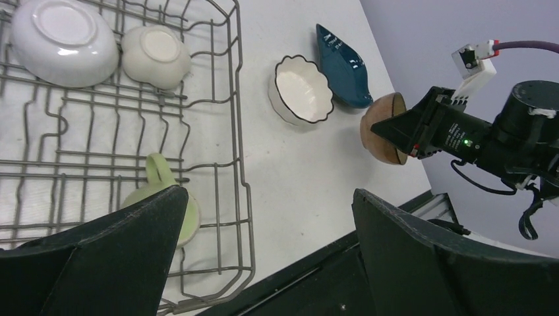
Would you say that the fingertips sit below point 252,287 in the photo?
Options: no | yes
no
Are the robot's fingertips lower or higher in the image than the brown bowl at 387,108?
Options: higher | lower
lower
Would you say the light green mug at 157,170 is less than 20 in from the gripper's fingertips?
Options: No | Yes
Yes
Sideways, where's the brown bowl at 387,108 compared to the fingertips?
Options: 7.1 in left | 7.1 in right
7.1 in right
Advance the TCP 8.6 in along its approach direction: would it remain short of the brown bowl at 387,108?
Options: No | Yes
Yes
